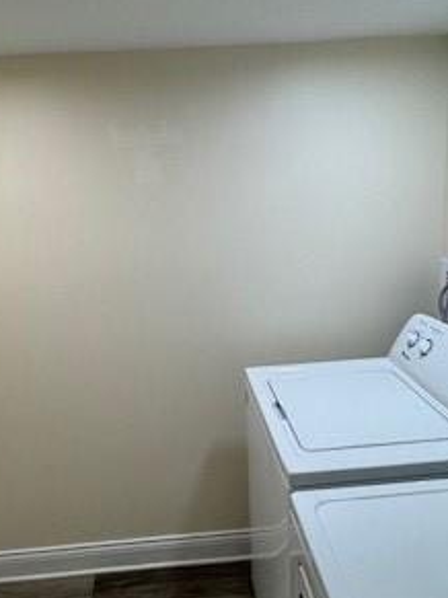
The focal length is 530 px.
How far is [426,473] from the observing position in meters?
1.27

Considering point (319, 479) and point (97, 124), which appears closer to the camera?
point (319, 479)

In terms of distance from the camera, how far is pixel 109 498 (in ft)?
7.21

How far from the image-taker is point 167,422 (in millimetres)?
2148

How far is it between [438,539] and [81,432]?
1473 millimetres

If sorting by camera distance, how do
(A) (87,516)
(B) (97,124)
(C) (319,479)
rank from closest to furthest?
(C) (319,479) < (B) (97,124) < (A) (87,516)

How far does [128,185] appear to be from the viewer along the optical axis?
1.92 metres

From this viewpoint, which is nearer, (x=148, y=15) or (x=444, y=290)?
(x=148, y=15)

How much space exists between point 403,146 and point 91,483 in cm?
180

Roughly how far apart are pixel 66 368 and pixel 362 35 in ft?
5.27

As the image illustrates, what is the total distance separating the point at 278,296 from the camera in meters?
2.06

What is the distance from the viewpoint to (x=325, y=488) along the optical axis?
4.06 ft

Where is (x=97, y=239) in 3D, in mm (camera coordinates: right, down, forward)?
(-472, -216, 1953)

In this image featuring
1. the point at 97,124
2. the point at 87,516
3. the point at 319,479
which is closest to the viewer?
the point at 319,479

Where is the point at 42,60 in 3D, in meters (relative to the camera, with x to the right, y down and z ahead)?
(-0.63, -0.81, 1.81)

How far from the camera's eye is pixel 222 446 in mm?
2189

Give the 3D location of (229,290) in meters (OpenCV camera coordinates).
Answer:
(0.01, -0.03, 2.04)

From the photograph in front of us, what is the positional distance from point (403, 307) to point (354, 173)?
21.8 inches

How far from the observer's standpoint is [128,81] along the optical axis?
72.9 inches

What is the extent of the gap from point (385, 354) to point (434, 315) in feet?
0.79

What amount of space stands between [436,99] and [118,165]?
3.80 ft

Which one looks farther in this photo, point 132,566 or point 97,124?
point 132,566

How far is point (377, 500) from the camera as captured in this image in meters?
1.17
